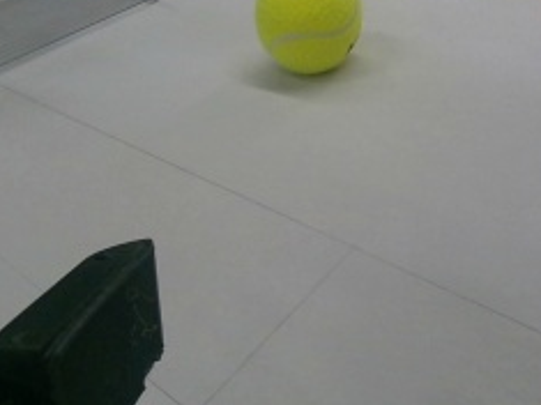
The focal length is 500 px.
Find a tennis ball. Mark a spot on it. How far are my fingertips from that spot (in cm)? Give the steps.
Where the fingertips would meet: pixel (356, 279), depth ≈ 11.2 cm
Tennis ball: pixel (309, 5), depth ≈ 28.2 cm
Forward = object depth - fingertip depth = 28.2 - 11.2 = 17.0 cm
Right of the fingertips ≈ -1.2 cm
Down from the fingertips ≈ -14.3 cm
Straight-line distance = √(forward² + right² + down²) = √(17.0² + (-1.2)² + (-14.3)²) = 22.2 cm
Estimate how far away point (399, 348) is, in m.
0.180
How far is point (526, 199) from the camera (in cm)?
22.7
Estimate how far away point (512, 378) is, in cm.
16.7
